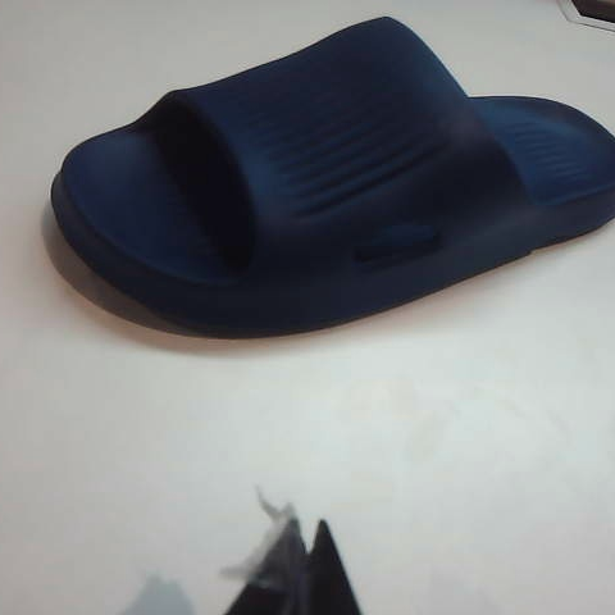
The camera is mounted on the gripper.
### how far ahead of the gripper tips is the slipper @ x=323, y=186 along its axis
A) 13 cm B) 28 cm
A) 13 cm

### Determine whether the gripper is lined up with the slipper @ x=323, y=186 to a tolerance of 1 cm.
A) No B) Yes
A) No

